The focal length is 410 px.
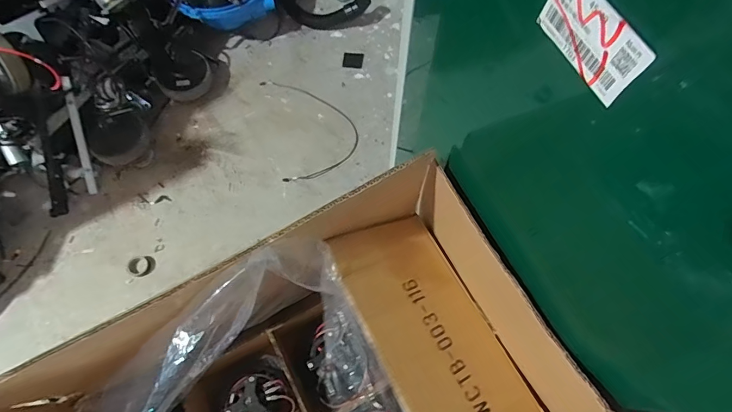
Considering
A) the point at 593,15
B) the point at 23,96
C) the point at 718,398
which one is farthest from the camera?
the point at 23,96

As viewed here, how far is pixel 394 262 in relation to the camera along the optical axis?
55.8 cm

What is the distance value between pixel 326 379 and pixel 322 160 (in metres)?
0.710

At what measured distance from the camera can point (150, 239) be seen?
102.1 centimetres

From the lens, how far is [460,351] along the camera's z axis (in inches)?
20.62

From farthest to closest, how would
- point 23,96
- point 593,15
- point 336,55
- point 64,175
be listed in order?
point 336,55, point 64,175, point 23,96, point 593,15

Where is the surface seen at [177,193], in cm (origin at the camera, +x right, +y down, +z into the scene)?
(-49.0, -3.2, 107.2)

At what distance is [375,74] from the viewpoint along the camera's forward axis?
1.219 meters

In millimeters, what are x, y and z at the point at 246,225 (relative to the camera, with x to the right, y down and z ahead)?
(-300, 50, 1035)

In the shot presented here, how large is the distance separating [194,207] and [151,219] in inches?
4.34

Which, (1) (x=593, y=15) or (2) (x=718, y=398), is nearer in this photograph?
(1) (x=593, y=15)

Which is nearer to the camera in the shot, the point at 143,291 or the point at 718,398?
the point at 718,398

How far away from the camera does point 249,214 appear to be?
41.31 inches

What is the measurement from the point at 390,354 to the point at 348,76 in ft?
3.090

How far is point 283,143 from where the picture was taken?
1.137m

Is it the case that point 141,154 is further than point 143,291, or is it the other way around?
point 141,154

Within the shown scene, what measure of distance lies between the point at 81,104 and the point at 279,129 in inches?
19.30

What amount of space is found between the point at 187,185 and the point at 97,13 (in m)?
0.469

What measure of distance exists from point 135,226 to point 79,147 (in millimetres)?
251

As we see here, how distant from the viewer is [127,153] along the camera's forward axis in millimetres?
1082

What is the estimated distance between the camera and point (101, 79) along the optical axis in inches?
41.08

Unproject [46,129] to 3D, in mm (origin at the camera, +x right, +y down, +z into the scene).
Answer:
(-773, -186, 997)

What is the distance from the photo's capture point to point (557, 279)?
525mm
